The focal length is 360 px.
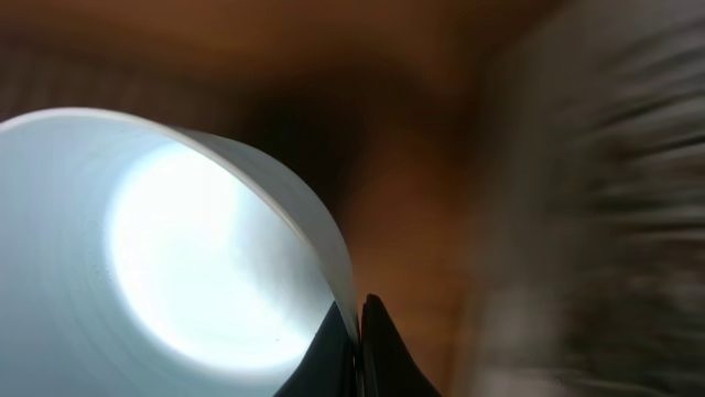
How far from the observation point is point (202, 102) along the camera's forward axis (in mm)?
237

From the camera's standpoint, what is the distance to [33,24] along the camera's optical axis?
0.753 feet

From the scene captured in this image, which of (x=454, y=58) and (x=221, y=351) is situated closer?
(x=221, y=351)

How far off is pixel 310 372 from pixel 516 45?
279 mm

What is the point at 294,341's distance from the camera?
0.14m

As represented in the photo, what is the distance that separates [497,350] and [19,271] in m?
0.26

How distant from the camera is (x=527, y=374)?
0.23 metres

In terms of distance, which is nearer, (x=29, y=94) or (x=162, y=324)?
(x=162, y=324)

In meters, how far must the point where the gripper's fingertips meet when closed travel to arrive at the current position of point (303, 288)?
0.05

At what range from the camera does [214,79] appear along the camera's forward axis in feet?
0.79

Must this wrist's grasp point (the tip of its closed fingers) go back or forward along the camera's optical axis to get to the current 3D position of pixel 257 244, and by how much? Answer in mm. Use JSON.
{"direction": "forward", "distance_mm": 46}

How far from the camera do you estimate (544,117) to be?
25.8 centimetres

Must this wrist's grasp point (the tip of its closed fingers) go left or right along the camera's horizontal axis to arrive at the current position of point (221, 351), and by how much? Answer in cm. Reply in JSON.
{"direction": "left", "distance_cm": 5.2}

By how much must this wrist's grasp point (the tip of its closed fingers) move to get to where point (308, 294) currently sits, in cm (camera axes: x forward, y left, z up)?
(4.7, 1.6, -0.4)

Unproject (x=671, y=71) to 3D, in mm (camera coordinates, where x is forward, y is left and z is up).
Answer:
(236, -215, 84)

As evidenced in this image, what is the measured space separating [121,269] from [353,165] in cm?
14.9

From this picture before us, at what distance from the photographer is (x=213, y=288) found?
0.469ft

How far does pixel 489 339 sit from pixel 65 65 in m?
0.33

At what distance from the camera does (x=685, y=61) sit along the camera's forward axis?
228mm

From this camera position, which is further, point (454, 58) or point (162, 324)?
point (454, 58)

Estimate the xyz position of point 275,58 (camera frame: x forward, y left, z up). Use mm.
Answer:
(247, 51, 95)

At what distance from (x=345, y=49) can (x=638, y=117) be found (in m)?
0.22

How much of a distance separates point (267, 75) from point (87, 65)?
115 mm

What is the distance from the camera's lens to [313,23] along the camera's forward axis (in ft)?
0.83

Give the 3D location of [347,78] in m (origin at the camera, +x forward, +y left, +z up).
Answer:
(0.251, 0.001, 0.083)
